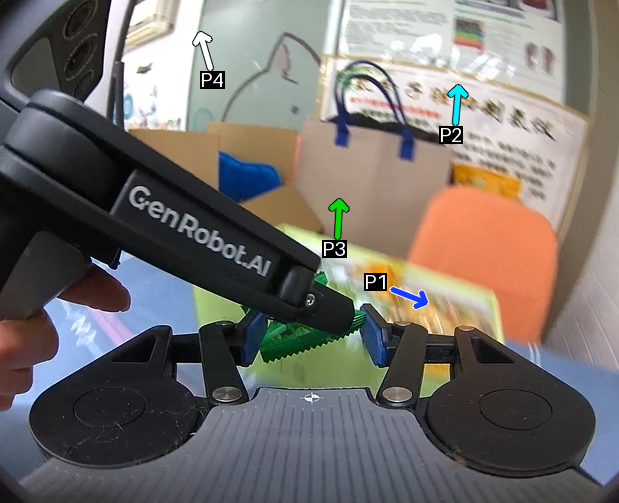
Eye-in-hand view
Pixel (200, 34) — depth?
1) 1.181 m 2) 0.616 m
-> 1)
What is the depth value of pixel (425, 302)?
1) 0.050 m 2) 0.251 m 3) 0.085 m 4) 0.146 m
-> 2)
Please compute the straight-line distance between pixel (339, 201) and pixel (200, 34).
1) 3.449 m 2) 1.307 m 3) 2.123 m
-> 2)
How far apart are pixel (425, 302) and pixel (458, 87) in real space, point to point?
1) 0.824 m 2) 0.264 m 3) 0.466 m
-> 1)
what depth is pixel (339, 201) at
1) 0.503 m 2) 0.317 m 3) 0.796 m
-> 3)
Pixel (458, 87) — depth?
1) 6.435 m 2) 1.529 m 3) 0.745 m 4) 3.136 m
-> 3)
